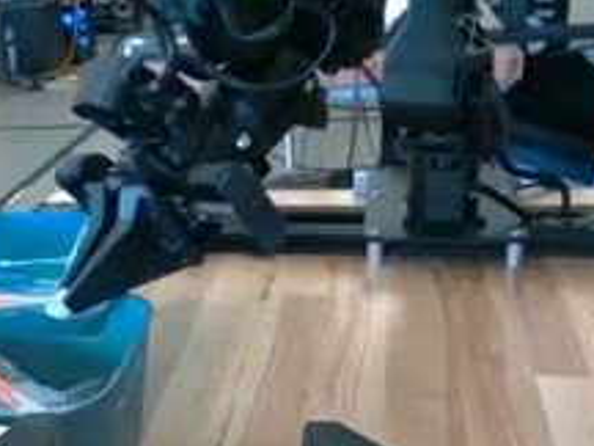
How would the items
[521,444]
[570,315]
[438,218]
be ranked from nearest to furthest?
[521,444] → [570,315] → [438,218]

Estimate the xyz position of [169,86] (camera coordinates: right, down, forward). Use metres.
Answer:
(-0.072, -0.075, 0.499)

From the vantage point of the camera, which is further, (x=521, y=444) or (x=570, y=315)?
(x=570, y=315)

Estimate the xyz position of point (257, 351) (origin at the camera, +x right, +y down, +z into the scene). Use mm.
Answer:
(-28, 87, 613)

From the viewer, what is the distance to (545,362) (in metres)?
0.597

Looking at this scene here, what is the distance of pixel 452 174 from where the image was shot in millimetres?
761

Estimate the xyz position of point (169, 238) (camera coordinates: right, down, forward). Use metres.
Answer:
(-0.073, 0.008, 0.504)

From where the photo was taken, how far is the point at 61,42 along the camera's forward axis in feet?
17.967

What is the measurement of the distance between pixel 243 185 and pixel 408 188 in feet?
1.140

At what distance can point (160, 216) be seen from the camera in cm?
49.6

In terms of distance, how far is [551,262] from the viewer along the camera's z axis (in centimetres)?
75.6

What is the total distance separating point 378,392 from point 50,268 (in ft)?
0.789

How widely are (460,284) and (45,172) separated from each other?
3.552 m

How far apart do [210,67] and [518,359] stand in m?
0.271

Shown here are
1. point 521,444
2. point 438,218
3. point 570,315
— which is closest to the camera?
point 521,444

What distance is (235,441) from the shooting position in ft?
1.648

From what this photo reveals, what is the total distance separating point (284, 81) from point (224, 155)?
0.191 ft

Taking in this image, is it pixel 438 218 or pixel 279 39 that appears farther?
pixel 438 218

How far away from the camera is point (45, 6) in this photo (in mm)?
5328

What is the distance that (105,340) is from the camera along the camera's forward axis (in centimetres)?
50.6

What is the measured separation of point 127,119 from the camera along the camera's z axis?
0.492 meters

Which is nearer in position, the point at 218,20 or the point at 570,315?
the point at 218,20

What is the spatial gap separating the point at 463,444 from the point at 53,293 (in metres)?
0.258
